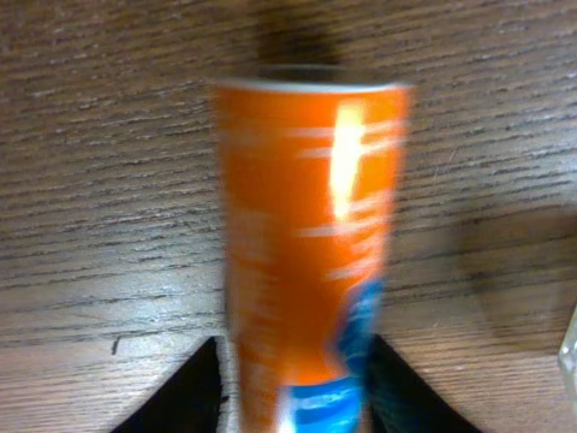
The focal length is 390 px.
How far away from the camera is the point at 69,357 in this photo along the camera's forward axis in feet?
0.36

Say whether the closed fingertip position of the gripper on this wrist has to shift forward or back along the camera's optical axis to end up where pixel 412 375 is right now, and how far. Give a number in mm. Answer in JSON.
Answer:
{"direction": "back", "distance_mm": 25}

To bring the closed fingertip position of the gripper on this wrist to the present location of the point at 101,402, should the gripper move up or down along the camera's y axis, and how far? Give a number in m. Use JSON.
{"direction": "down", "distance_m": 0.021}

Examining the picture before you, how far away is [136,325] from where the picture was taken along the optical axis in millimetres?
101

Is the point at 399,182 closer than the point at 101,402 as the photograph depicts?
Yes

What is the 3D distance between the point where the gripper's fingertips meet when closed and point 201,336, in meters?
0.03

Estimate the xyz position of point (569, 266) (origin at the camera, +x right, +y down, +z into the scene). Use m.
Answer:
(0.063, 0.011, 0.085)

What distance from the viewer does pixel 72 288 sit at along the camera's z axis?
97mm

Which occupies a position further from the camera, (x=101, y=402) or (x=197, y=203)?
(x=101, y=402)

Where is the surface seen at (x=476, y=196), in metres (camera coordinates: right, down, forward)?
(0.039, -0.004, 0.079)

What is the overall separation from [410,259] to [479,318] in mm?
25

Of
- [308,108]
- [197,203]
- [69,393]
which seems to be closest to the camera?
[308,108]

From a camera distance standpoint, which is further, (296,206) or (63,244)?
(63,244)

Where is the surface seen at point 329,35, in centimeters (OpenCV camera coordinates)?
(0.7, -3.1, 6.7)

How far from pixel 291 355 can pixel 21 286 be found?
0.07m

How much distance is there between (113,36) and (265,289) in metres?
0.05

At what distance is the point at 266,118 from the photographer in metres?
0.07

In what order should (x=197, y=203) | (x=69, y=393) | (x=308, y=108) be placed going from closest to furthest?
1. (x=308, y=108)
2. (x=197, y=203)
3. (x=69, y=393)

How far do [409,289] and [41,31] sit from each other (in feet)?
0.30

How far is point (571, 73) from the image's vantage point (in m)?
0.07

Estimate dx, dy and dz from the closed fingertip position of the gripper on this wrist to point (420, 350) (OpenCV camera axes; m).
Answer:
(0.032, 0.001, 0.004)

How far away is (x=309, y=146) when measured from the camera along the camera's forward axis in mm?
64

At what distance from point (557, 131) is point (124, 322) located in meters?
0.11

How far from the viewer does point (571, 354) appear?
0.09m

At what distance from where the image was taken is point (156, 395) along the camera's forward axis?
66mm

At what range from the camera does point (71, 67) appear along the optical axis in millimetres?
72

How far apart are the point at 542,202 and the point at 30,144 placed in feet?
0.35
